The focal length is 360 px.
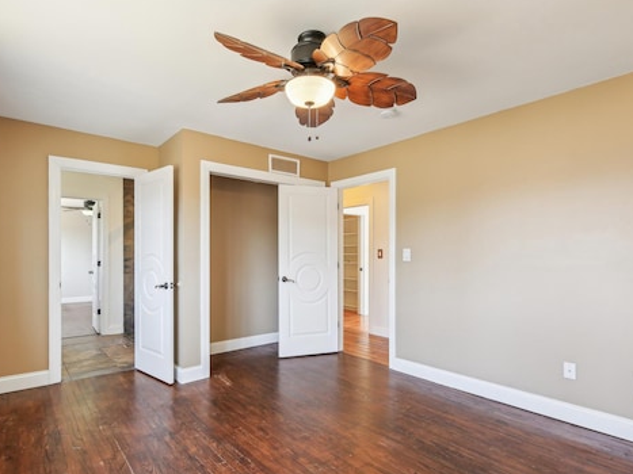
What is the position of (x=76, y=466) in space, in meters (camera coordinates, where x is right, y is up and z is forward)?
(-1.38, -1.32, 1.89)

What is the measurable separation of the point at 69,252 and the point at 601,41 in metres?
10.3

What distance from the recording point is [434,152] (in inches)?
145

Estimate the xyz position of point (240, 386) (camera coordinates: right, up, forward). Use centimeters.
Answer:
(-72, -140, 324)

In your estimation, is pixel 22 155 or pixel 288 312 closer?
pixel 22 155

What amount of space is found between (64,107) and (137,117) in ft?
1.82

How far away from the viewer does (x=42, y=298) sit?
3093 mm

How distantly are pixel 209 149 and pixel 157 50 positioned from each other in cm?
146

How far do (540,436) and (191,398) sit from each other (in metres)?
2.60

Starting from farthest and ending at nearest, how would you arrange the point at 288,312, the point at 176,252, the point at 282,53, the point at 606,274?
the point at 288,312
the point at 176,252
the point at 606,274
the point at 282,53

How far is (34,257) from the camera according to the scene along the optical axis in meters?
3.08

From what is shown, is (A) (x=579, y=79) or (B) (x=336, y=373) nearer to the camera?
(A) (x=579, y=79)

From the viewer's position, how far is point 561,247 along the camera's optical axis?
2888 millimetres

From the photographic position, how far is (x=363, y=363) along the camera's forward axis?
4067 millimetres

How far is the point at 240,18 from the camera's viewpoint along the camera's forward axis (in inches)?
75.5

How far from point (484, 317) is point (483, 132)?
63.4 inches

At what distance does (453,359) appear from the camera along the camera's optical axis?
3.43 meters

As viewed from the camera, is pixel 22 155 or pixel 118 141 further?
pixel 118 141

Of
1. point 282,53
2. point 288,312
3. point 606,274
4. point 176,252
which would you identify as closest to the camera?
point 282,53

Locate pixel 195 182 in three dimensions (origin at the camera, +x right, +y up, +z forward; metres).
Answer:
(-1.19, 0.53, 3.47)

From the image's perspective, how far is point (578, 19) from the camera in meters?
2.08

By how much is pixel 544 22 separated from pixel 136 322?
403 centimetres

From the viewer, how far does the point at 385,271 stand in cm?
570
